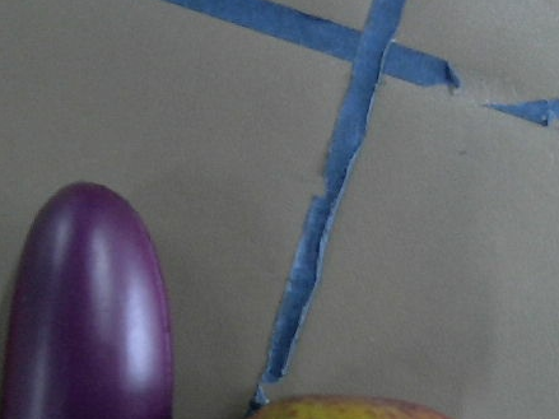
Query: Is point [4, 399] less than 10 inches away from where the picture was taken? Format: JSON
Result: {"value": true}
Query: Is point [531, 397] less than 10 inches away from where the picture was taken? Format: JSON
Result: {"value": true}
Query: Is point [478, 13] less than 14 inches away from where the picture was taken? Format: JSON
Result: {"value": true}
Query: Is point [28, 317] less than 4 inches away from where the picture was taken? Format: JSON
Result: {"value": false}
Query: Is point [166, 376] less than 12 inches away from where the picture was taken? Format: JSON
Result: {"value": true}
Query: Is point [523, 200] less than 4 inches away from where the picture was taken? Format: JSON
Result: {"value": false}
